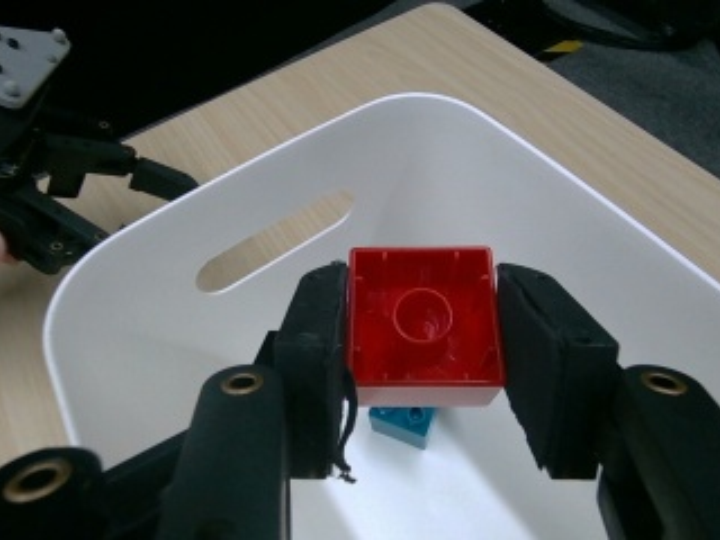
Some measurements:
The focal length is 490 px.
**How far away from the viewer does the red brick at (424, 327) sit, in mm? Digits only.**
104

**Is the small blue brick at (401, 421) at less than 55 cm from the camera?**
Yes.

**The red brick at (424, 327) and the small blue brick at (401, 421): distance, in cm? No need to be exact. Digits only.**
16

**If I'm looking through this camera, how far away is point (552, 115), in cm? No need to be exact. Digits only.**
41

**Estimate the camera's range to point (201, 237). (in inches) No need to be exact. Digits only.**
8

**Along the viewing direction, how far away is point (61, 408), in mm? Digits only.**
143

